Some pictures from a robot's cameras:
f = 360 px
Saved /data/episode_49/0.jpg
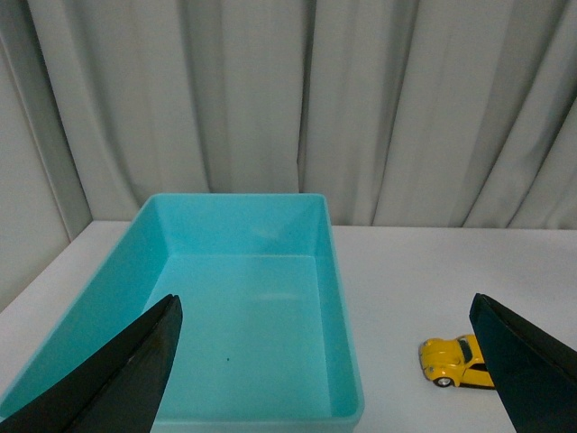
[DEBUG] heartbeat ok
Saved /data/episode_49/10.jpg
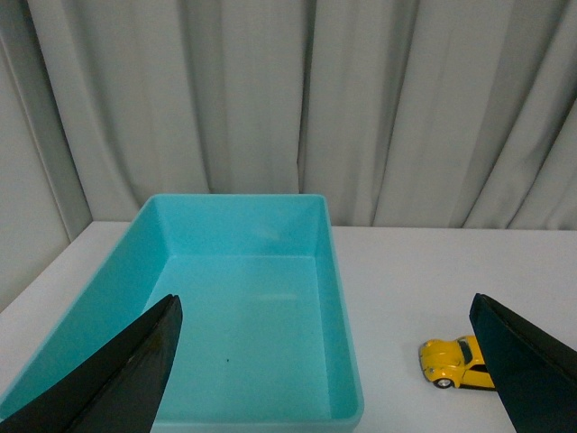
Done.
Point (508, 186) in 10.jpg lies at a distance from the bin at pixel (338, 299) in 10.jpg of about 40.1 cm.
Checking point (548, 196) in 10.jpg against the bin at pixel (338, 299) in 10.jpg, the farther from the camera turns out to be point (548, 196) in 10.jpg.
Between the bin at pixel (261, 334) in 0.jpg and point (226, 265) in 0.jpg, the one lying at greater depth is point (226, 265) in 0.jpg.
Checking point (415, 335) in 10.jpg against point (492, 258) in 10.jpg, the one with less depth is point (415, 335) in 10.jpg.
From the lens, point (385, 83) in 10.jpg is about 48.5 cm away.
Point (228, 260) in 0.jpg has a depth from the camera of 52.5 cm.
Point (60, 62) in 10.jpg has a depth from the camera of 46.4 cm.
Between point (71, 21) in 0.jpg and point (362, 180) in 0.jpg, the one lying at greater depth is point (362, 180) in 0.jpg.
